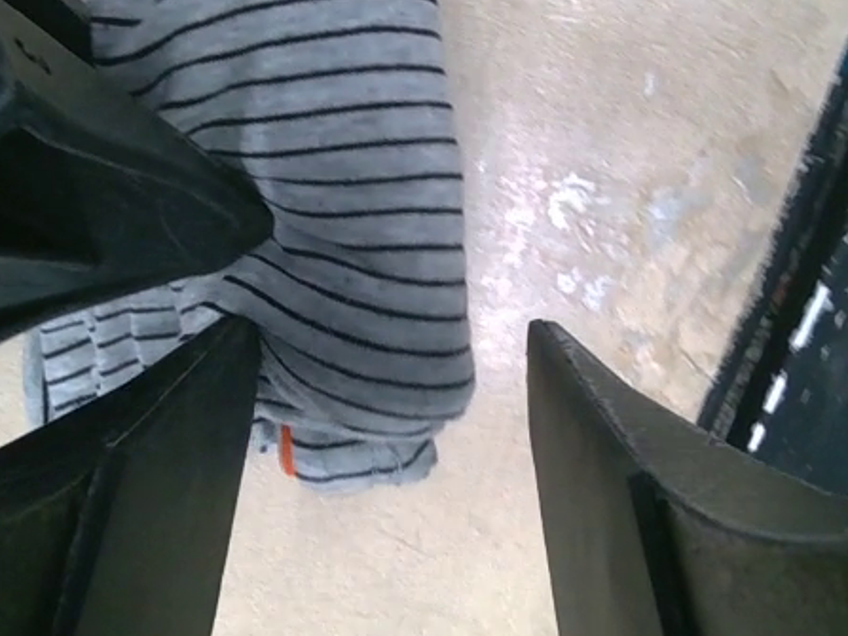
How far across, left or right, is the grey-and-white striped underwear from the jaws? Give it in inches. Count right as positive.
-0.8
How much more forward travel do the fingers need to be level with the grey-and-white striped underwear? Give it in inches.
1.4
